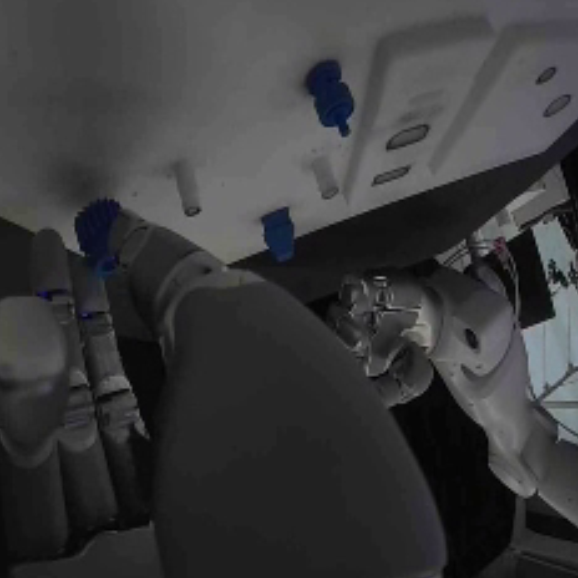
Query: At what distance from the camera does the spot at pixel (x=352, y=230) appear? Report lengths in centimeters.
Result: 33.7 cm
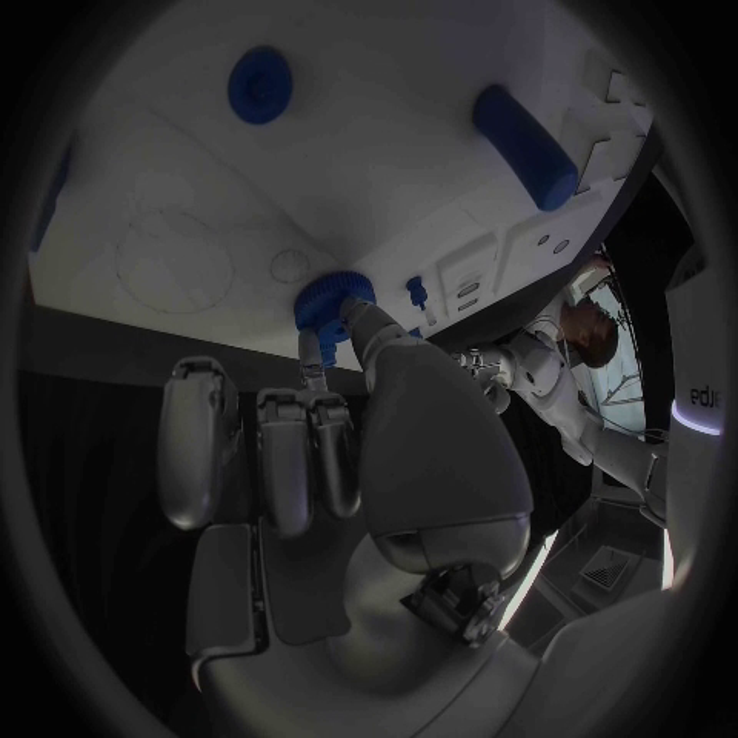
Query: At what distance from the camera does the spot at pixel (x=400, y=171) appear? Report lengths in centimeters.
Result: 7.1 cm
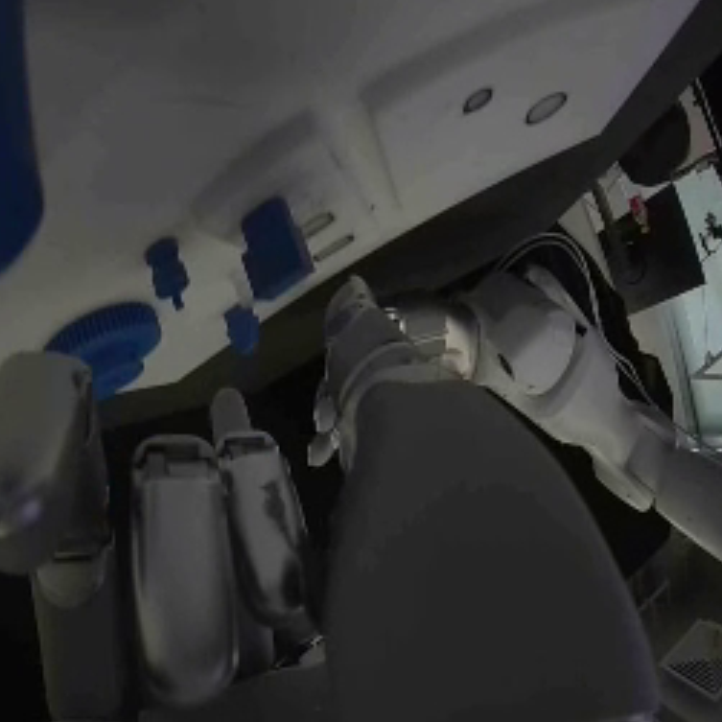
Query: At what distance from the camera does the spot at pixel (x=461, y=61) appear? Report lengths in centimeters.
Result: 11.9 cm
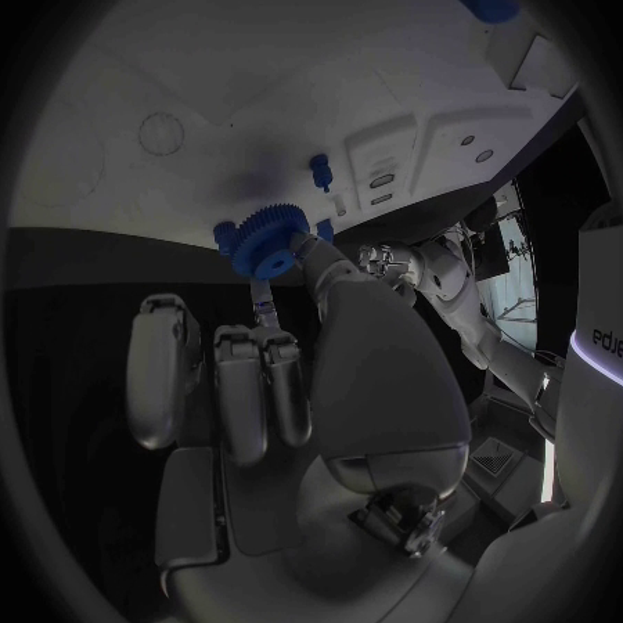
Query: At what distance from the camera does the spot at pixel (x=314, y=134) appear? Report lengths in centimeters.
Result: 9.7 cm
